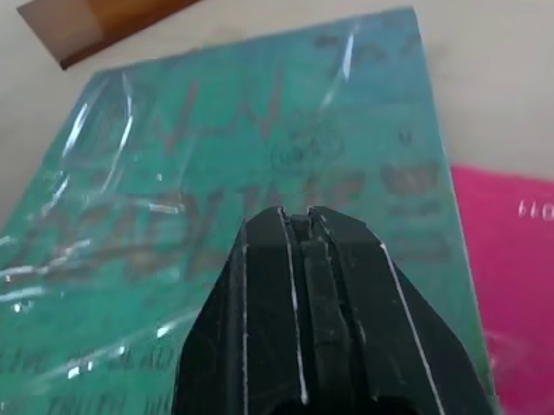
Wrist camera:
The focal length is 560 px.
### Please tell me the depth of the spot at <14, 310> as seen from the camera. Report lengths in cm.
16.7 cm

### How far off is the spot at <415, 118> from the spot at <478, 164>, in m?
0.039 m

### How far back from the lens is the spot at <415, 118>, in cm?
17.5 cm

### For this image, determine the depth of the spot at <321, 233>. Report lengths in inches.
3.1 in

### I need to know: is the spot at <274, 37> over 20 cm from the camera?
yes

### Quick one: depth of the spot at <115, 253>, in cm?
17.2 cm

